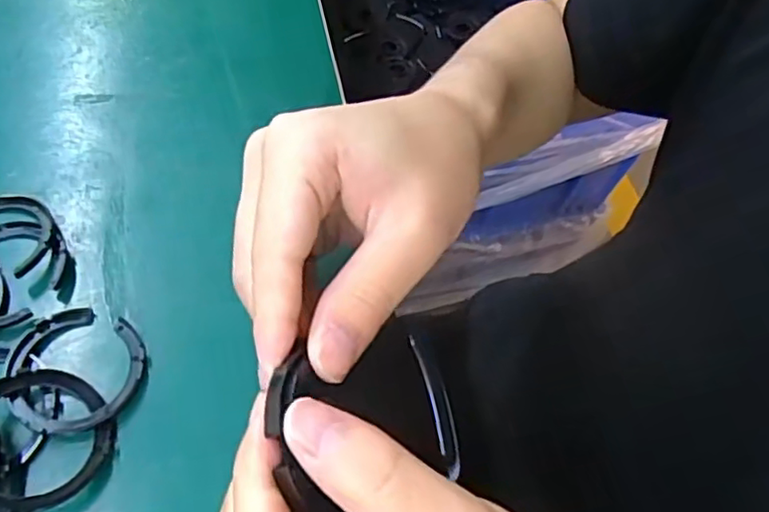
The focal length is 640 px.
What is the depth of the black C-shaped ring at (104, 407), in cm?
25.1
